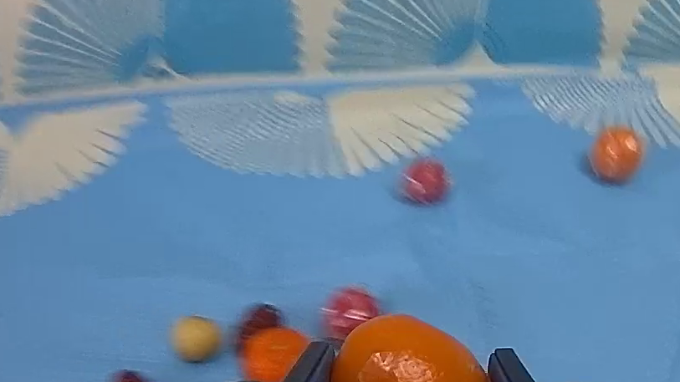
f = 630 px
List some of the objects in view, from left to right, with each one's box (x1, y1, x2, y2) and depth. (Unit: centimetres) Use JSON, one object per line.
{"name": "yellow fruit", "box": [170, 316, 221, 362], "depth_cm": 31.8}
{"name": "red fruit", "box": [236, 303, 284, 354], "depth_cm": 33.3}
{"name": "red fruit", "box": [322, 286, 381, 339], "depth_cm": 33.1}
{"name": "red fruit", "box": [401, 158, 449, 205], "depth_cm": 42.8}

